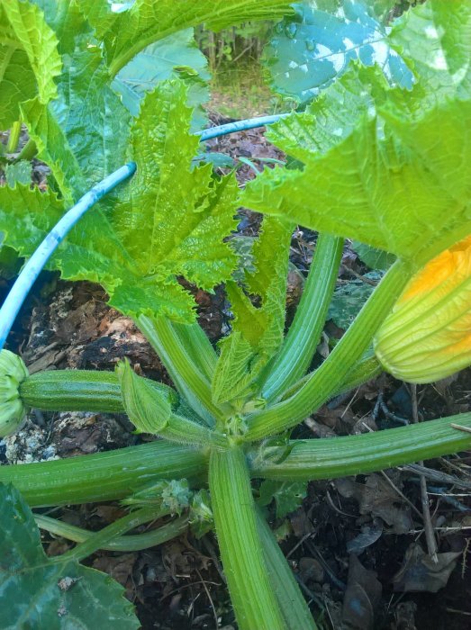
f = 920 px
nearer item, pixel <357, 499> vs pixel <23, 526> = pixel <23, 526>
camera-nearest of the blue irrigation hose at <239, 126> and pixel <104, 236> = pixel <104, 236>
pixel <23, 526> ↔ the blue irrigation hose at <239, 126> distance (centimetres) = 79
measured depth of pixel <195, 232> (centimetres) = 136
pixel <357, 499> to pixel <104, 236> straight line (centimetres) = 71
